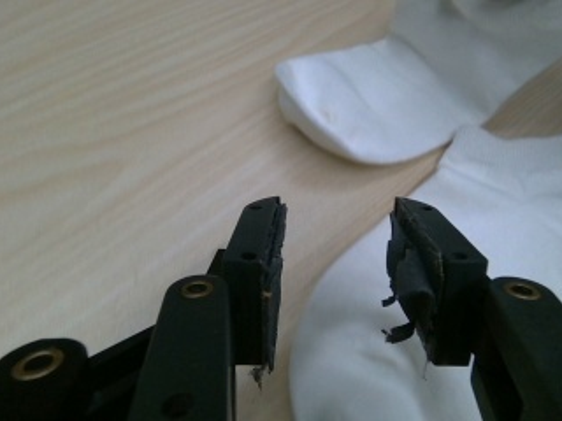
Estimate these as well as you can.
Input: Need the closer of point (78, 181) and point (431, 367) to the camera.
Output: Point (431, 367).
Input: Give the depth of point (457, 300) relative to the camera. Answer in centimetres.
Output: Approximately 7.2 centimeters.
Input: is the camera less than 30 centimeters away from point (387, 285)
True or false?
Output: True.
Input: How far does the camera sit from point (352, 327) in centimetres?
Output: Approximately 13.7 centimeters.
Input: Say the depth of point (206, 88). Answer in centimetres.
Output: Approximately 19.6 centimeters.
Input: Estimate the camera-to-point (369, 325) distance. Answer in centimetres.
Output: Approximately 13.8 centimeters.
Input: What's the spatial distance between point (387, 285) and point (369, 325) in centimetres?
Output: Approximately 1.8 centimeters.
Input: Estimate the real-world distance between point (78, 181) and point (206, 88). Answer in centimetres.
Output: Approximately 7.5 centimeters.
